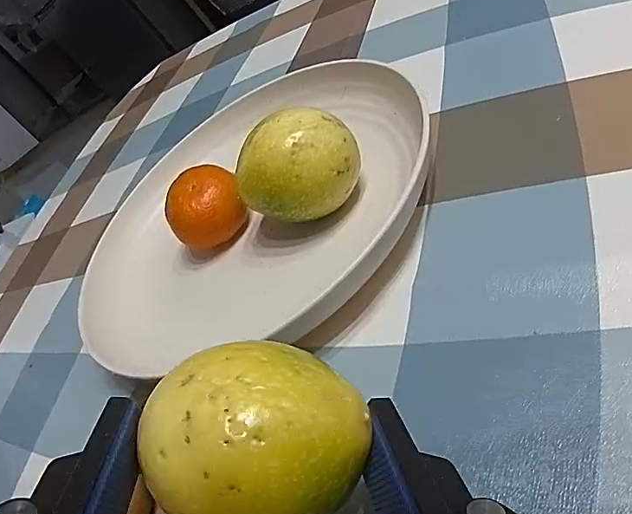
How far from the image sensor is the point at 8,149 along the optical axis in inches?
124.99

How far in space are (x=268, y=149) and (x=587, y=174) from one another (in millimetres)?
128

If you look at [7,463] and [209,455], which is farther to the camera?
[7,463]

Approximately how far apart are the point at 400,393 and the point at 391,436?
7.1cm

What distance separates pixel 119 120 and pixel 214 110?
21.0 centimetres

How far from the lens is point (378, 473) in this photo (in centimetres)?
9.8

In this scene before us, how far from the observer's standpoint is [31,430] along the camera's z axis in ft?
0.88

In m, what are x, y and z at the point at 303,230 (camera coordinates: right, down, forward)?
(-0.006, -0.012, 0.246)

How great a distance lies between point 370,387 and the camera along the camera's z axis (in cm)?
17.7

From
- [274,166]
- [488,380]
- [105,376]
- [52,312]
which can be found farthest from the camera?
[52,312]

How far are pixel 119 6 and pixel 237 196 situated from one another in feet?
7.70

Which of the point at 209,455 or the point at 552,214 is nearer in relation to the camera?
the point at 209,455

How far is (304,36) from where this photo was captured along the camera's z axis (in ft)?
1.40

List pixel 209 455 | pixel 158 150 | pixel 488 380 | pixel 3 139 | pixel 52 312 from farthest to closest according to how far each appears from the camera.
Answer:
pixel 3 139
pixel 158 150
pixel 52 312
pixel 488 380
pixel 209 455

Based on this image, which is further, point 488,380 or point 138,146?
point 138,146

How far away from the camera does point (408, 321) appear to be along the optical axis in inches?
7.33

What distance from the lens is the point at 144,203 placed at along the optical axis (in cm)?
32.0

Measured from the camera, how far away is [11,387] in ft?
1.03

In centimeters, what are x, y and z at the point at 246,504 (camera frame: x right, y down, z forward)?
(-1.2, 4.6, 9.1)

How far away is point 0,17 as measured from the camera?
97.57 inches

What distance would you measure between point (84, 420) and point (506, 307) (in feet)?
0.69

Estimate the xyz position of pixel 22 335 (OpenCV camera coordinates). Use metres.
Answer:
(-0.220, 0.058, 0.353)

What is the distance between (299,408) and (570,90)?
0.651 ft
